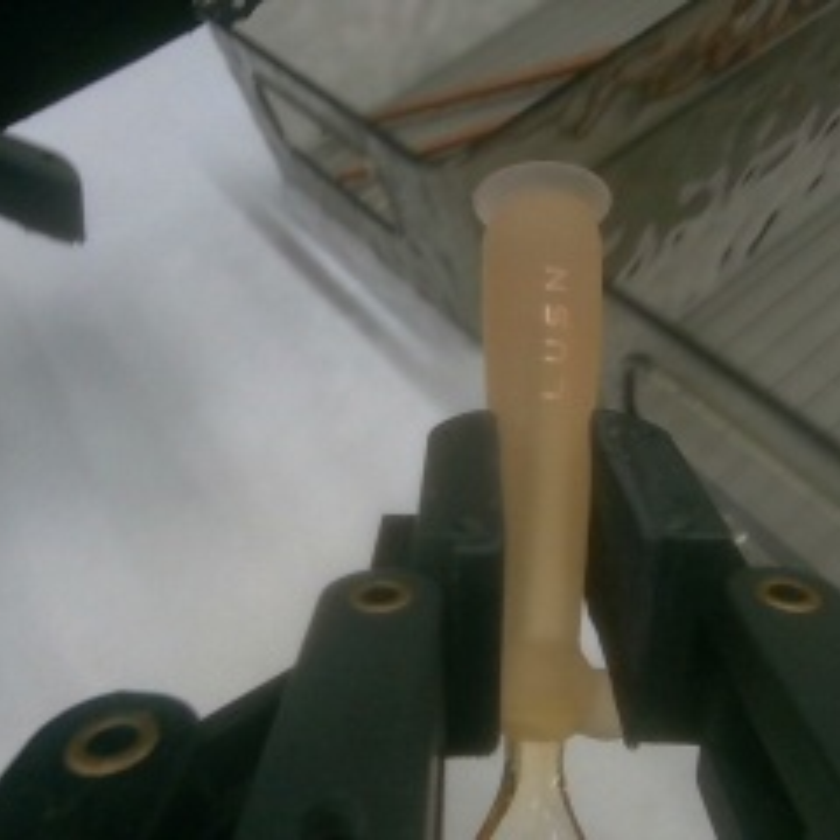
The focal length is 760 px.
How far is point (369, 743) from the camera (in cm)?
5.0
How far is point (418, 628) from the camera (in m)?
0.06
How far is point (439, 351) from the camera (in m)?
0.26
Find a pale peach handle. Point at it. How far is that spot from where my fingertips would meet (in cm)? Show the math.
Where the fingertips would meet: pixel (535, 464), depth: about 11.2 cm
Pale peach handle: pixel (540, 201), depth: about 10.3 cm
Forward = object depth - fingertip depth = 10.3 - 11.2 = -0.9 cm
Right of the fingertips: about 0.0 cm
Down from the fingertips: about -3.6 cm
Total distance = sqrt(forward^2 + right^2 + down^2) = sqrt((-0.9)^2 + 0.0^2 + (-3.6)^2) = 3.7 cm
